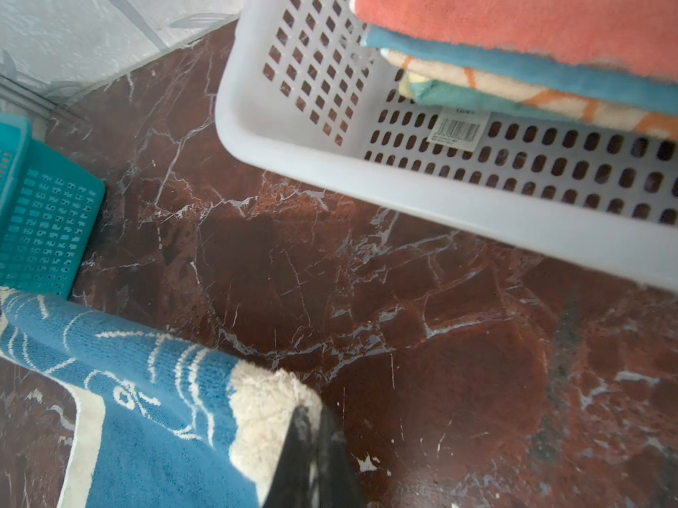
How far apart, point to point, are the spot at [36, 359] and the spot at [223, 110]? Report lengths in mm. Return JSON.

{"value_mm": 244}

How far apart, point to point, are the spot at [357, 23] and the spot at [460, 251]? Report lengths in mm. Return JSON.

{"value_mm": 156}

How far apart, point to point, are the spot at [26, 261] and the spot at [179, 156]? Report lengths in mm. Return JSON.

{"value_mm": 220}

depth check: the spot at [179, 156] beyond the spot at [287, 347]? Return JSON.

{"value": true}

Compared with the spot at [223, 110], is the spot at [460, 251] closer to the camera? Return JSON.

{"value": false}

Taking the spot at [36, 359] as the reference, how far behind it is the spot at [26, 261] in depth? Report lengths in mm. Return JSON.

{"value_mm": 102}

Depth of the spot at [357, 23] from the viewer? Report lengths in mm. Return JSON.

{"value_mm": 193}

